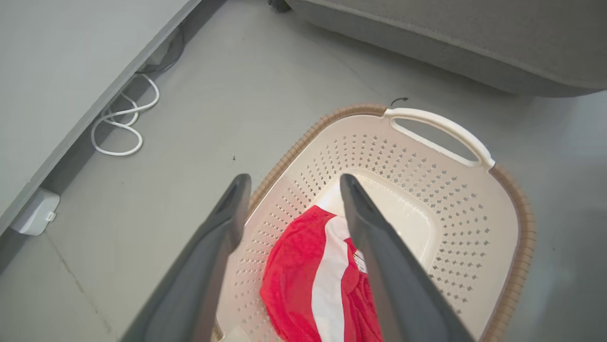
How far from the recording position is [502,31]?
0.866ft

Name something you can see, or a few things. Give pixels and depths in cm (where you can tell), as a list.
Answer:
- basket (521, 214): 20.0 cm
- clothing (294, 266): 30.7 cm
- white cable (124, 128)

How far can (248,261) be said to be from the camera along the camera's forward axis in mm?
285

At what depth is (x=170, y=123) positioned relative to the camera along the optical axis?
1.675 ft

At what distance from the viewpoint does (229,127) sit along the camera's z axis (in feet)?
1.576

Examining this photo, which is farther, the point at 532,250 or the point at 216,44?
the point at 216,44

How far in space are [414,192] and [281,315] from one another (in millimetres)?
243

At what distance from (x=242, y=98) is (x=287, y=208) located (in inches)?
11.70

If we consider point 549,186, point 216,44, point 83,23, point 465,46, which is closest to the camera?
point 465,46

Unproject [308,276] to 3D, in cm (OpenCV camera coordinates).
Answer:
(0.6, 14.2, 29.1)

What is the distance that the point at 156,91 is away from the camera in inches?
21.63

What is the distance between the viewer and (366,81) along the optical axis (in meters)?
0.462

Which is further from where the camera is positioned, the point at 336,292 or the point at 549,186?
the point at 549,186

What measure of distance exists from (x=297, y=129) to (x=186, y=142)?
0.777 feet

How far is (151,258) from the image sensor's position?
1.336 feet

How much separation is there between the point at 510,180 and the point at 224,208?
250 mm

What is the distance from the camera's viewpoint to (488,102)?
1.313 feet

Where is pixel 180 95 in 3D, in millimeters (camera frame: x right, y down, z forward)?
(-286, -159, 535)
